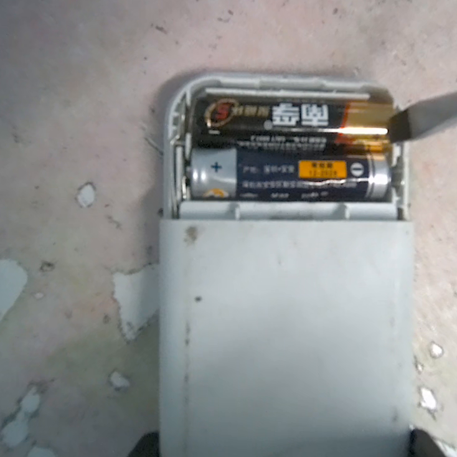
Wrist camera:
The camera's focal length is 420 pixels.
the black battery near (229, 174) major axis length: 1.7 inches.
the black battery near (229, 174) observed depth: 3.5 inches.
